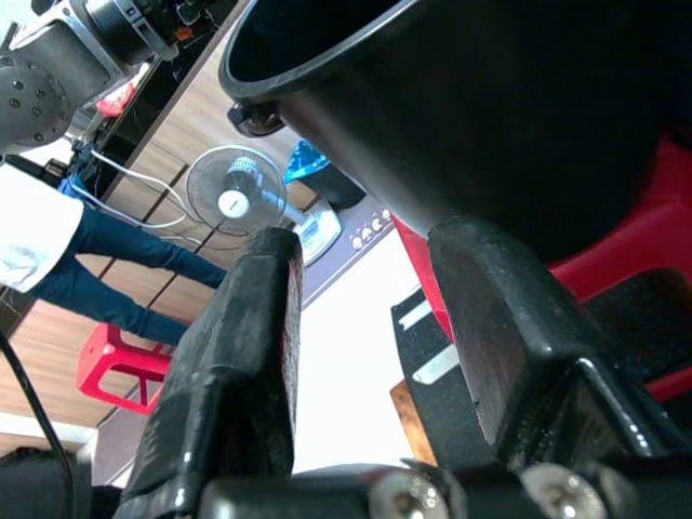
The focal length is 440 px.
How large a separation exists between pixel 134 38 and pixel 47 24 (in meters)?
0.045

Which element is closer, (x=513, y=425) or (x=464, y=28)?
(x=513, y=425)

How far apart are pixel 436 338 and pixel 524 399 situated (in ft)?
3.232

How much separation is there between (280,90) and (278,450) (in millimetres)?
226

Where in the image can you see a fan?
(240,194)

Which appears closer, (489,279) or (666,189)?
(489,279)

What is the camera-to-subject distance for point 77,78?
26.8 cm

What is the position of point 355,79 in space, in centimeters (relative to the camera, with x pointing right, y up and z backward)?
(0.4, 8.9, -22.9)

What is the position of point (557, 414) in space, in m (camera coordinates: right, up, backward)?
(0.029, -0.023, -0.060)

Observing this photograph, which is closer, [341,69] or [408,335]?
[341,69]

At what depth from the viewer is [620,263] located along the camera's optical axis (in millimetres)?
382

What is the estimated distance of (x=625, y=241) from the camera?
369 millimetres

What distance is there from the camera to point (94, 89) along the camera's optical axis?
0.280 meters

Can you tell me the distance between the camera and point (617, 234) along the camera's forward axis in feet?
1.203

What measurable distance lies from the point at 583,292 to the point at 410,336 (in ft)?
2.278

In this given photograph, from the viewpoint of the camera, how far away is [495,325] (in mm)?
67

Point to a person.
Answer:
[65,261]

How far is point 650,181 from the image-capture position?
352 mm

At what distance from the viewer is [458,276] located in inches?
3.27
